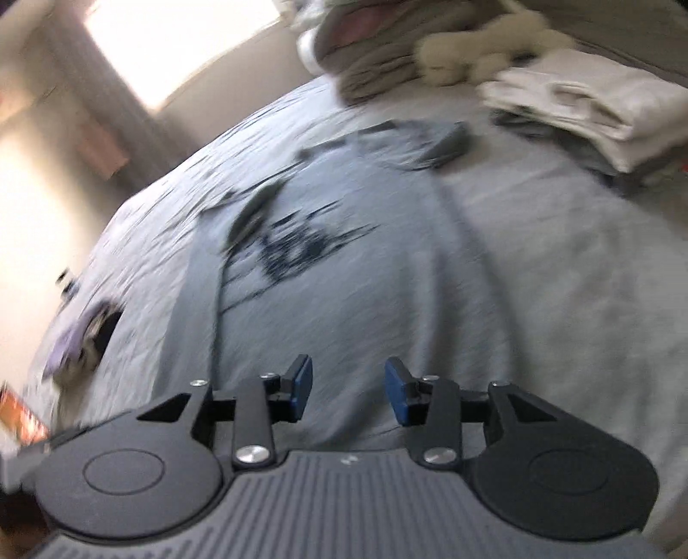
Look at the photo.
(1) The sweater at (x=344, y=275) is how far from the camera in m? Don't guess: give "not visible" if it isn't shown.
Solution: About 0.280 m
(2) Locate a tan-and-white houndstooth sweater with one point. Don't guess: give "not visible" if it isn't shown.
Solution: not visible
